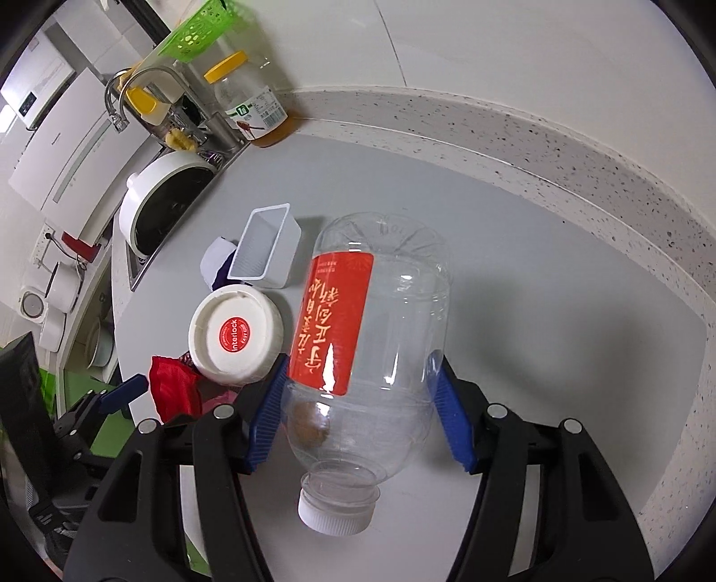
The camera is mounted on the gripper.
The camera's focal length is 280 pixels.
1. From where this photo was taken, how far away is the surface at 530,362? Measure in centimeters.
15.7 centimeters.
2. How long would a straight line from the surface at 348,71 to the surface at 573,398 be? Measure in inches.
15.7 inches.
